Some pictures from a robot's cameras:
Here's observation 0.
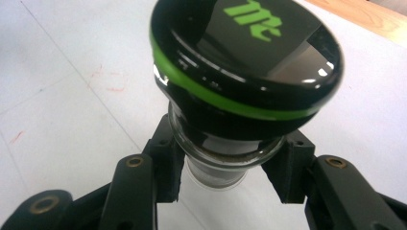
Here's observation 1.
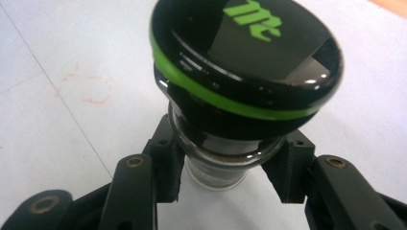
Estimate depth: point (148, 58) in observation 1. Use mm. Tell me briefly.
The camera is separated from point (148, 58) in observation 1 by 183mm.

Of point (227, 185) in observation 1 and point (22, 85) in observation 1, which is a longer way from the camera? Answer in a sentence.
Seen from the camera, of point (227, 185) in observation 1 and point (22, 85) in observation 1 the further one is point (22, 85) in observation 1.

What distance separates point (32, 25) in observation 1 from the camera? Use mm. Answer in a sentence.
Relative to the camera, point (32, 25) in observation 1 sits at a depth of 202mm.

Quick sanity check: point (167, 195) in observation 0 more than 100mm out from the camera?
No.

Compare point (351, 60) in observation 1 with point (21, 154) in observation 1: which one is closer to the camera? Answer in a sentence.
Depth-wise, of point (351, 60) in observation 1 and point (21, 154) in observation 1, the nearer is point (21, 154) in observation 1.

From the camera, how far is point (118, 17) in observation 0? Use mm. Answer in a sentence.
Judging by eye, point (118, 17) in observation 0 is 286mm from the camera.

